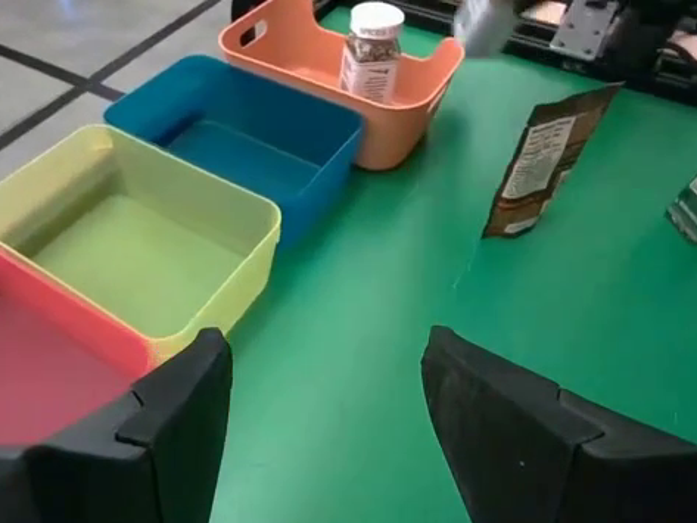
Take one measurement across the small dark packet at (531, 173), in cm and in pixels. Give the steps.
Actual size ~ 11.8 cm
Endpoints: (495, 236), (578, 95)
Apparent size = sqrt((578 - 495)**2 + (236 - 95)**2) = 164 px
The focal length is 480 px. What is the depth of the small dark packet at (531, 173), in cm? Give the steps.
Depth = focal length * actual size / apparent size = 480 * 11.8 / 164 = 34.5 cm
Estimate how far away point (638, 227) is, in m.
0.404
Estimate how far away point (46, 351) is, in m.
0.320
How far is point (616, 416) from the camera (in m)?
0.065
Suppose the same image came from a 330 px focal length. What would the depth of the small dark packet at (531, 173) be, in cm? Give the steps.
Depth = focal length * actual size / apparent size = 330 * 11.8 / 164 = 23.7 cm
